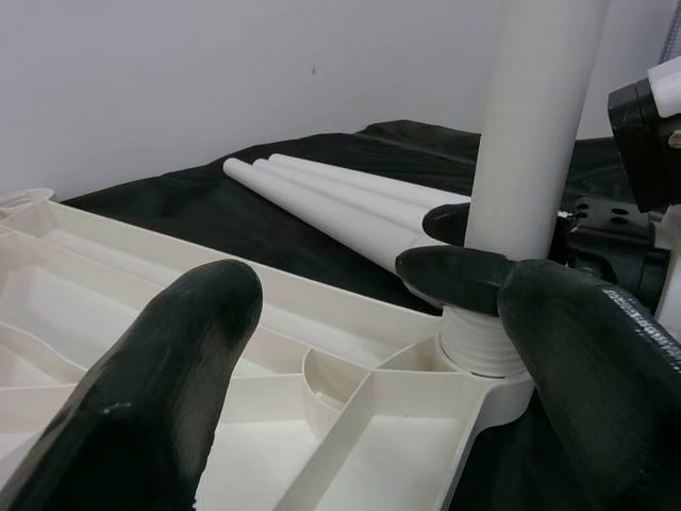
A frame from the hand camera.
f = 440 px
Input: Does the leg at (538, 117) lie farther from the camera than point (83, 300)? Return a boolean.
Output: False
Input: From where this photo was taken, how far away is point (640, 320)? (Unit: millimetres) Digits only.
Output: 66
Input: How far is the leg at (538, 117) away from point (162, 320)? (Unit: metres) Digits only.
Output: 0.145
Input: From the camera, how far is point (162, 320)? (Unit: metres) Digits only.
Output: 0.068
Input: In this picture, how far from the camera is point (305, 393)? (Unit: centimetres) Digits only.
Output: 21.0
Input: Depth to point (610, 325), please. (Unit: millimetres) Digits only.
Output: 67
